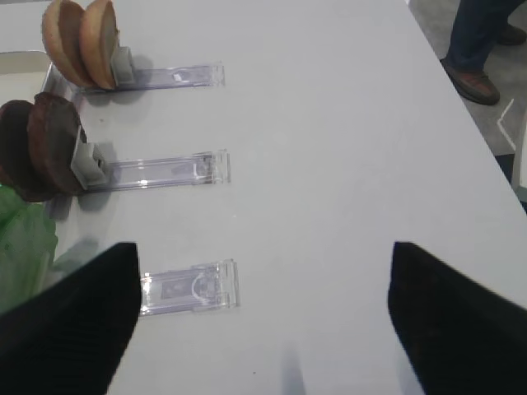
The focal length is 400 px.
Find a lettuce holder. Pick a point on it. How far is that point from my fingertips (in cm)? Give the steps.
Where the fingertips would meet: at (264, 267), depth ≈ 12.2 cm
Lettuce holder: at (189, 288), depth ≈ 31.1 cm
Forward = object depth - fingertip depth = 31.1 - 12.2 = 18.9 cm
Right of the fingertips ≈ -5.8 cm
Down from the fingertips ≈ 5.5 cm
Total distance = √(forward² + right² + down²) = √(18.9² + (-5.8)² + 5.5²) = 20.5 cm
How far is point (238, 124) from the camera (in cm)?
42.2
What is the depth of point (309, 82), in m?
0.465
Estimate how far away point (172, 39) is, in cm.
50.9
